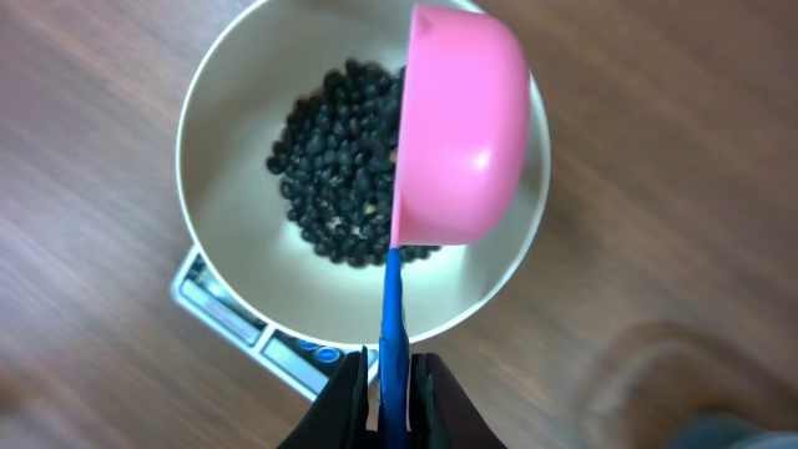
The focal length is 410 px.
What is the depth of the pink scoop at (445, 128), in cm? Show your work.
True size ≈ 3.3 cm
Opposite edges: (400, 124), (526, 137)
Size in pixels = √((526 - 400)² + (137 - 124)²) = 127 px
Depth = focal length × true size / size in pixels = 410 × 3.3 / 127 = 10.7 cm
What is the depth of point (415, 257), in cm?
23.7
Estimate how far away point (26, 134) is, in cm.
30.5
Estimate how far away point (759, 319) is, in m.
0.27
